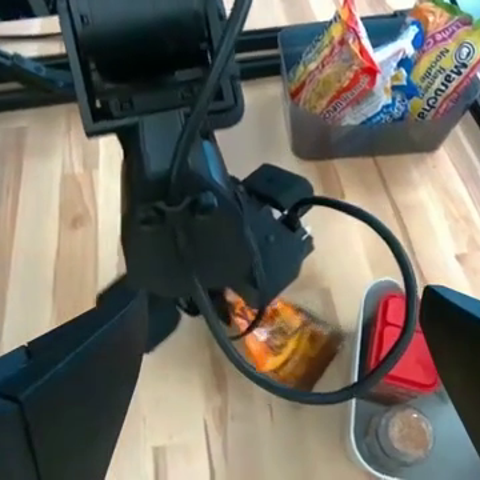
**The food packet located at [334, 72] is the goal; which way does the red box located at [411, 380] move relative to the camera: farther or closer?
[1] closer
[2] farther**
[2] farther

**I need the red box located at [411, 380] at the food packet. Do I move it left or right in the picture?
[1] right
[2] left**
[2] left

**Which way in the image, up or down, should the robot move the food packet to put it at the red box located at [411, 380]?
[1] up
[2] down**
[2] down

